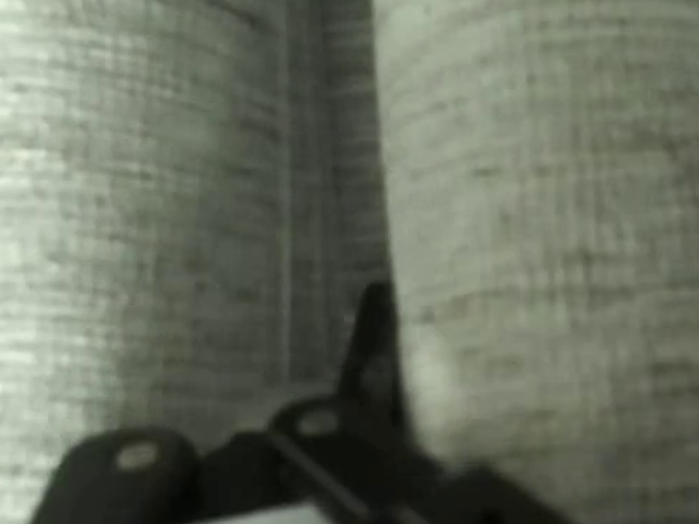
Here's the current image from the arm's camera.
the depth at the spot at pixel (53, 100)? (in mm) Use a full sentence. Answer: Seen from the camera, the spot at pixel (53, 100) lies at a depth of 147 millimetres.
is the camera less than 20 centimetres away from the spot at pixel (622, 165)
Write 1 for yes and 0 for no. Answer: 1
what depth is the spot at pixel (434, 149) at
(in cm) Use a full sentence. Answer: The spot at pixel (434, 149) is at a depth of 13.8 centimetres.
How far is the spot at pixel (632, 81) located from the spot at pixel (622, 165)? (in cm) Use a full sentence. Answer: The segment joining the spot at pixel (632, 81) and the spot at pixel (622, 165) has a length of 1.1 centimetres.
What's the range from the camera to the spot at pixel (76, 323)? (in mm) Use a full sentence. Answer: Measured from the camera, the spot at pixel (76, 323) is 142 millimetres away.
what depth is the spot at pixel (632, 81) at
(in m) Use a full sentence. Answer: The spot at pixel (632, 81) sits 0.130 metres from the camera.
